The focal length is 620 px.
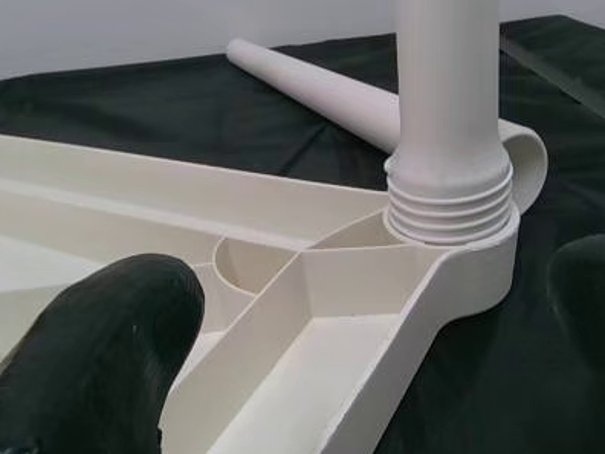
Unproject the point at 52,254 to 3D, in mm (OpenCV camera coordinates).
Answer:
(-142, 15, 357)

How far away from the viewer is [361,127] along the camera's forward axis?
1.308ft

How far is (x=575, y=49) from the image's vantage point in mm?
539

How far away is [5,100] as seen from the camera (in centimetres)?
58.7

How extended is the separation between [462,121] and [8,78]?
1.739 ft

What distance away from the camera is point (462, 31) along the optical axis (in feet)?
0.701

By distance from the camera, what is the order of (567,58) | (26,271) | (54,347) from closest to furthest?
(54,347) < (26,271) < (567,58)

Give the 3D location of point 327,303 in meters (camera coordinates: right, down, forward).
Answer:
(0.011, 0.032, 0.260)

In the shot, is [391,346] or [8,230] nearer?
[391,346]

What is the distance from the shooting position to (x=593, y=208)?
1.025ft

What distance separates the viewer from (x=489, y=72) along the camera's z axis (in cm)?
22.6

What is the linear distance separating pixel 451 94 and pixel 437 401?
0.370 feet

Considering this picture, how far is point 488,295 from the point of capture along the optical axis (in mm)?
251

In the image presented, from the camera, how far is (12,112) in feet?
1.848

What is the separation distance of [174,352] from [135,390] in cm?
1.5

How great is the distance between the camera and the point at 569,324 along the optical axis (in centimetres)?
9.7

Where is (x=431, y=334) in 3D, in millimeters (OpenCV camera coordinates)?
(51, 42, 242)

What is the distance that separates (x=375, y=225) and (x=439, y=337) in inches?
2.16

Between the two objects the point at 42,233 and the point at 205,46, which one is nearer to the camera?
the point at 42,233

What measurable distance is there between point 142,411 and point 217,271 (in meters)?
0.182

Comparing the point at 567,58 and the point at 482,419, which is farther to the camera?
the point at 567,58

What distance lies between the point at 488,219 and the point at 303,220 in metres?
0.098

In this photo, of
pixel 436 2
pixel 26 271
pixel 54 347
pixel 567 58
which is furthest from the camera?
pixel 567 58
